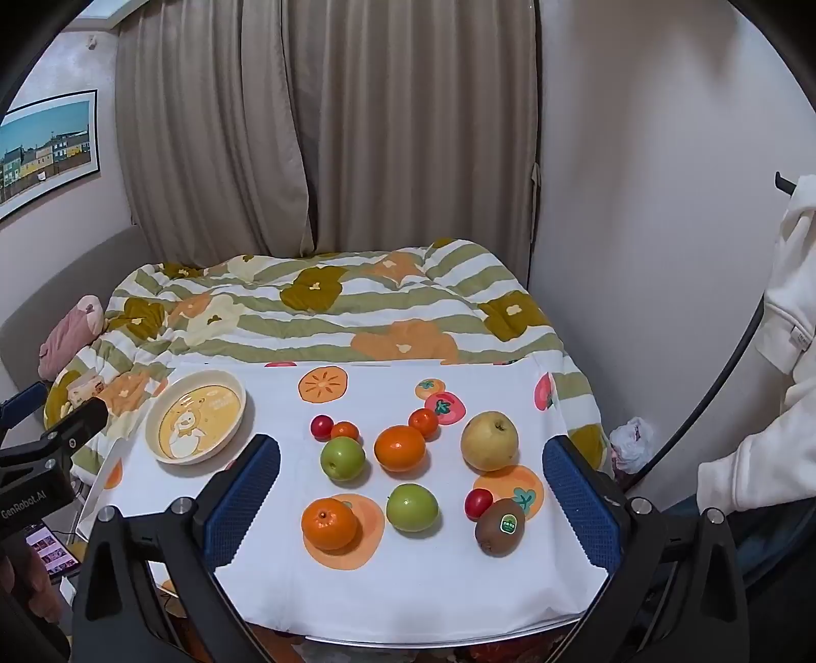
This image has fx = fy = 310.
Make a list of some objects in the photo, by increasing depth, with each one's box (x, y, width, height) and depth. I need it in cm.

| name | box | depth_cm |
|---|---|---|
| brown kiwi | [475, 499, 50, 57] | 26.2 |
| orange tangerine | [301, 498, 59, 53] | 27.1 |
| green apple | [386, 483, 53, 49] | 28.0 |
| red cherry tomato | [464, 488, 30, 33] | 30.5 |
| green apple | [320, 437, 46, 44] | 33.1 |
| green apple | [461, 411, 58, 61] | 33.3 |
| orange tangerine | [374, 425, 52, 47] | 34.1 |
| red cherry tomato | [330, 421, 29, 20] | 37.9 |
| red cherry tomato | [408, 408, 31, 31] | 39.2 |
| red cherry tomato | [310, 415, 24, 27] | 39.3 |
| white plastic bag | [609, 417, 45, 57] | 64.5 |
| striped floral blanket | [45, 240, 562, 241] | 94.9 |

